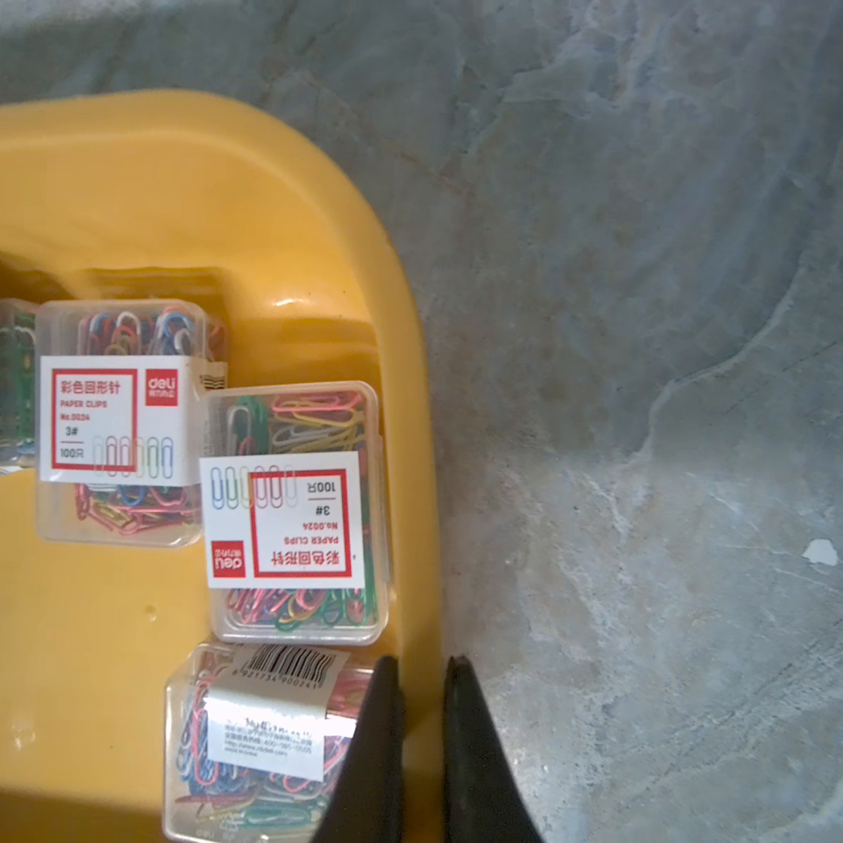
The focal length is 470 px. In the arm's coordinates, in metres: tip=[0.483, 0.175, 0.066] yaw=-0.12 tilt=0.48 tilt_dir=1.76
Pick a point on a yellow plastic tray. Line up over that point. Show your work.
Yellow plastic tray: at (136, 194)
Where the gripper would land: (419, 687)
Offset right in the image ≈ -0.073 m
Offset up in the image ≈ 0.101 m
Image right, in the arm's axes = (cos(yaw), sin(yaw)) = (cos(-0.12), sin(-0.12)) = (0.993, -0.120)
Image up, in the arm's axes = (-sin(yaw), cos(yaw)) = (0.120, 0.993)
Move = offset right × image right + offset up × image up = -0.073 × (0.993, -0.120) + 0.101 × (0.120, 0.993) = (-0.060, 0.109) m
Target = tip + move = (0.483, 0.175) + (-0.060, 0.109) = (0.423, 0.284) m
Length of the move = √((-0.060)² + 0.109²) = 0.124 m
Lined up before moving (within 0.02 m)? 0.124 ≥ 0.02, so no
